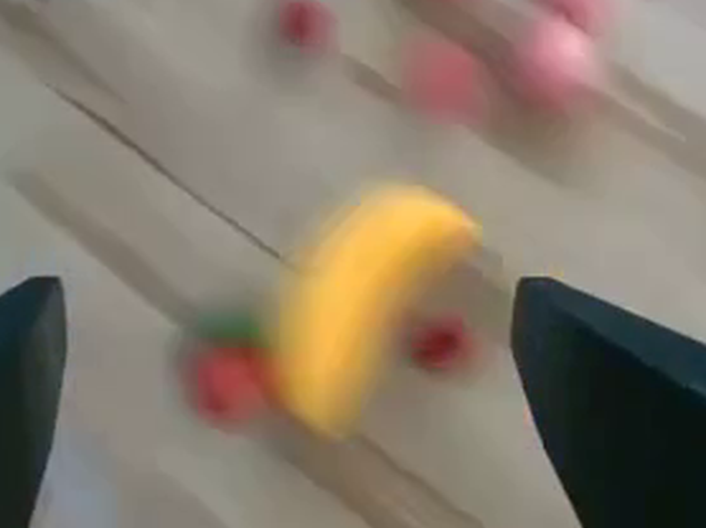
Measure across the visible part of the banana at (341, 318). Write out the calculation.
True size ≈ 9.3 cm
Edges: (282, 405), (428, 191)
Size in the image = √((428 - 282)² + (405 - 191)²) = 259 px
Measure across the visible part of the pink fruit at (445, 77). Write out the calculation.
True size ≈ 3.2 cm
Edges: (445, 39), (445, 120)
Size in the image = 120 - 39 = 81 px
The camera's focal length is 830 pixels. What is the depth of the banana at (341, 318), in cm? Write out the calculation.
Distance = focal length × true size / size in the image = 830 × 9.3 / 259 = 29.8 cm
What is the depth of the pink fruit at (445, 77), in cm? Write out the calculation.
Distance = focal length × true size / size in the image = 830 × 3.2 / 81 = 32.8 cm
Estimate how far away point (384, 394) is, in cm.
30.6
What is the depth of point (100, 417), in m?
0.32
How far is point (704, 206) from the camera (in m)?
0.31
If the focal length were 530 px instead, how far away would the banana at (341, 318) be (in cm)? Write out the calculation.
Distance = focal length × true size / size in the image = 530 × 9.3 / 259 = 19.0 cm
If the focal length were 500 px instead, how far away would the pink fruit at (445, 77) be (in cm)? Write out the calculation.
Distance = focal length × true size / size in the image = 500 × 3.2 / 81 = 19.8 cm
